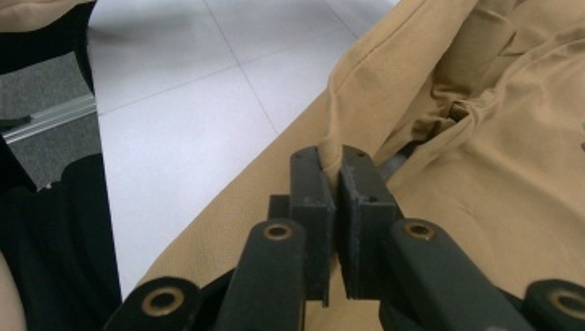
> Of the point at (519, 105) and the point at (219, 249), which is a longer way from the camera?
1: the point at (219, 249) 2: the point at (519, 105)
2
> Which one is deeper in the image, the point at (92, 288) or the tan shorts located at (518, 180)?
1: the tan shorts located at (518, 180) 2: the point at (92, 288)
2
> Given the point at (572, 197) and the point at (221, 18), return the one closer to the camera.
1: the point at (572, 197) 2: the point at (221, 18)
1
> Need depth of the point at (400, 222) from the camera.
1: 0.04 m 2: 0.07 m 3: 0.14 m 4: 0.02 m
2
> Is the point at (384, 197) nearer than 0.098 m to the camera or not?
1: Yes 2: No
1
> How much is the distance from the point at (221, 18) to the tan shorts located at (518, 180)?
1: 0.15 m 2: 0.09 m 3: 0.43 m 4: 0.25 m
4
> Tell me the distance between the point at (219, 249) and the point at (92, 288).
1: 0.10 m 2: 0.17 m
2
